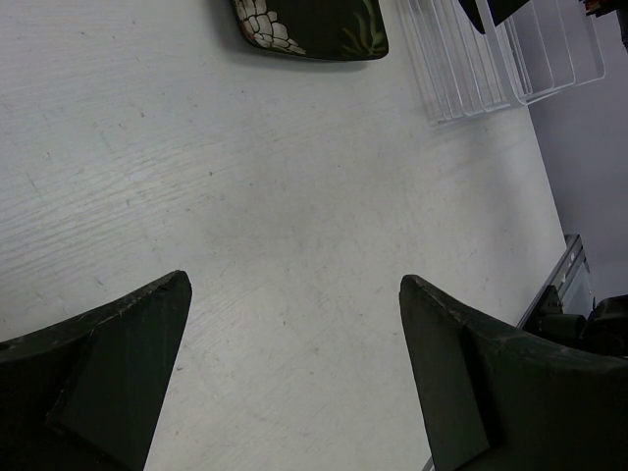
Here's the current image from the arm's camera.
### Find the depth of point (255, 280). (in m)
0.318 metres

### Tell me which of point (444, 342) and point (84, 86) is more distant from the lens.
point (84, 86)

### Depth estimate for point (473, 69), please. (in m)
0.590 metres

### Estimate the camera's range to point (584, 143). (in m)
0.722 metres

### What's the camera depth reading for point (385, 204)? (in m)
0.430 metres

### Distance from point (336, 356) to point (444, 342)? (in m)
0.278 metres

